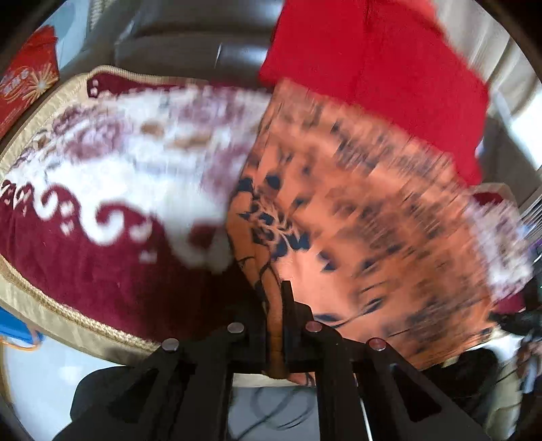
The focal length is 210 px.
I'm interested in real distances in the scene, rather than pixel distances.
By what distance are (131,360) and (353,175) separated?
1.014 ft

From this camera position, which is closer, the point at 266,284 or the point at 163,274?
the point at 266,284

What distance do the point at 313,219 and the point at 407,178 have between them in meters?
0.200

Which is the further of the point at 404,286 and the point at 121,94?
the point at 121,94

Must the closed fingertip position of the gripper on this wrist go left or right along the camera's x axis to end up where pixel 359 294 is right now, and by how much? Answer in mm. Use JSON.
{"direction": "right", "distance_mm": 76}

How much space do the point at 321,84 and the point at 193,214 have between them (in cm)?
47.8

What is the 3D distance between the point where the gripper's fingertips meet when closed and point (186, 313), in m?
0.073

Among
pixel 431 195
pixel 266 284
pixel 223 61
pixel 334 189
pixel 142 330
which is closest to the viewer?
pixel 266 284

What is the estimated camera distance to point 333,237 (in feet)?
0.576

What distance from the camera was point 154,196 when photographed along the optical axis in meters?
0.177

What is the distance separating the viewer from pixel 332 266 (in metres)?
0.162

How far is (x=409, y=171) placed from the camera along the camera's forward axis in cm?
26.6

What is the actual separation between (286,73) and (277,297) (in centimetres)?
51.9

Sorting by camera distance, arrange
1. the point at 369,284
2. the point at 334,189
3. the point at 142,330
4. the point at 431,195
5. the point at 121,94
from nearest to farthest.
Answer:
the point at 142,330, the point at 369,284, the point at 334,189, the point at 431,195, the point at 121,94

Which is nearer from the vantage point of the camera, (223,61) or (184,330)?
(184,330)

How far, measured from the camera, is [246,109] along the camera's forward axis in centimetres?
30.6

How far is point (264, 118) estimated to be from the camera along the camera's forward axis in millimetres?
257

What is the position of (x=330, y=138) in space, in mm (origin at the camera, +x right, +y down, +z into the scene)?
(80, -125, 248)

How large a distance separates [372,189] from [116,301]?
0.299 m

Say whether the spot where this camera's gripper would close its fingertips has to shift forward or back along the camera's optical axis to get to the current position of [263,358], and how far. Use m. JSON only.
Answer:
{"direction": "back", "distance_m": 0.063}

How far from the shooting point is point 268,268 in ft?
0.383

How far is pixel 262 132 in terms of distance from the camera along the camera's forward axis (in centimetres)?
23.8

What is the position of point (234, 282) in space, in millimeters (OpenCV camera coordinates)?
(-28, 40, 162)

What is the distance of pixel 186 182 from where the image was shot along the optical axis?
19.2 centimetres

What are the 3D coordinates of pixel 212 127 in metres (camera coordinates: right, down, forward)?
(-0.079, -0.146, 0.255)

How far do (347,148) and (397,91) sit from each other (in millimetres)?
434

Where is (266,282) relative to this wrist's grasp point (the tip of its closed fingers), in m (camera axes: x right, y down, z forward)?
(-0.002, -0.008, -0.021)
